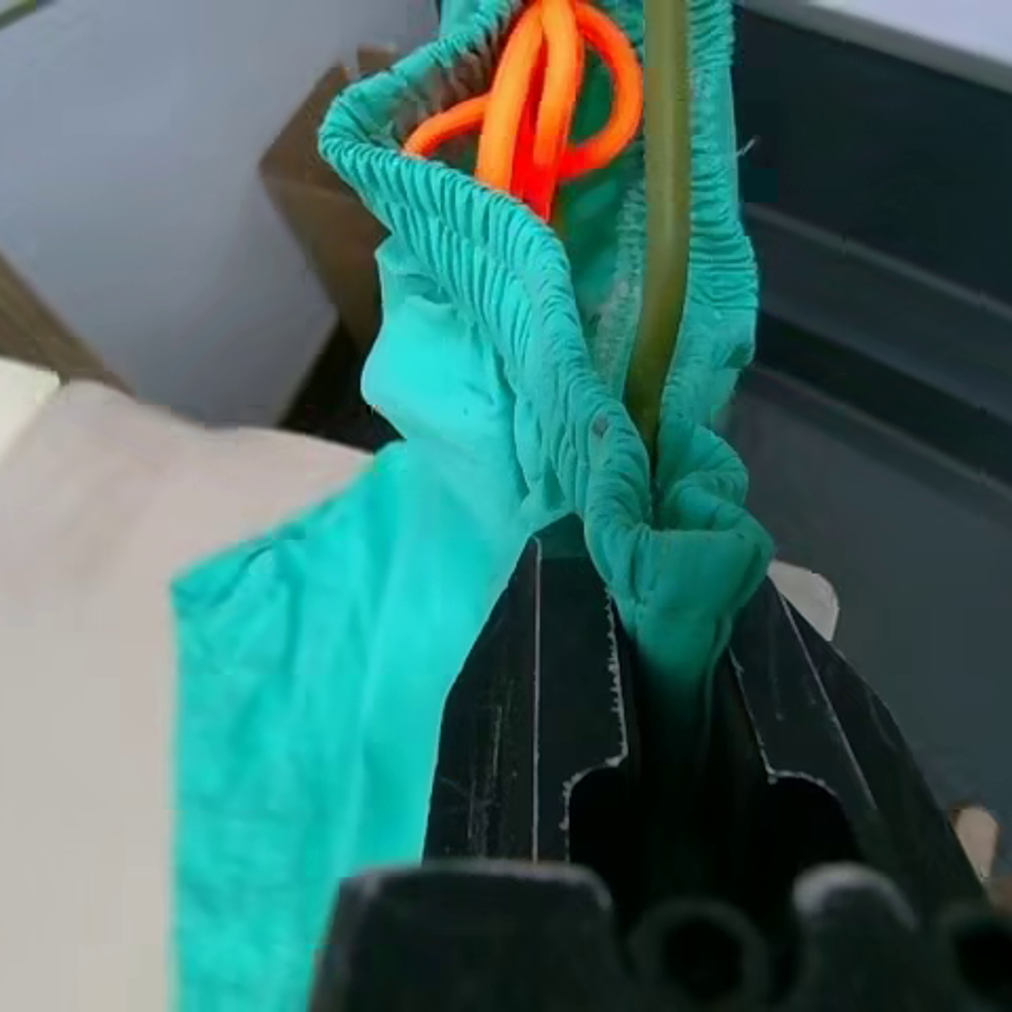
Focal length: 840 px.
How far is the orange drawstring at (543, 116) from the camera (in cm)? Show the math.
Physical span ~ 2.0 cm
Edges: (494, 72), (600, 168)
Span in the image = sqrt((600 - 494)**2 + (168 - 72)**2) = 143 px
Depth = focal length * physical span / span in the image = 840 * 2.0 / 143 = 11.7 cm
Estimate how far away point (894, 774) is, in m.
0.061
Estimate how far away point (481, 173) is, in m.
0.115
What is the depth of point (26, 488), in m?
0.397
